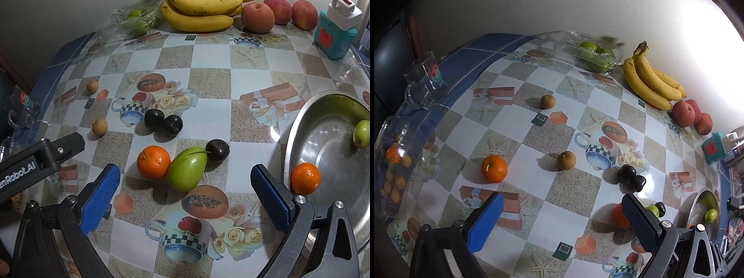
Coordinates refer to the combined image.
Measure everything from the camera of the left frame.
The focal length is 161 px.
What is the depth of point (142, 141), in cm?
21.9
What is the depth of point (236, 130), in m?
0.198
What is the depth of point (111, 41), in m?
0.387
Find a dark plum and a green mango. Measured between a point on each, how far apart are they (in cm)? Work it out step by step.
Dark plum: at (218, 151), depth ~ 17.1 cm
Green mango: at (187, 168), depth ~ 15.6 cm
Gap across the image ~ 3.6 cm
Depth gap = 17.1 - 15.6 = 1.5 cm
Distance = sqrt(gap across the image**2 + depth gap**2) = sqrt(3.6**2 + 1.5**2) = 3.9 cm
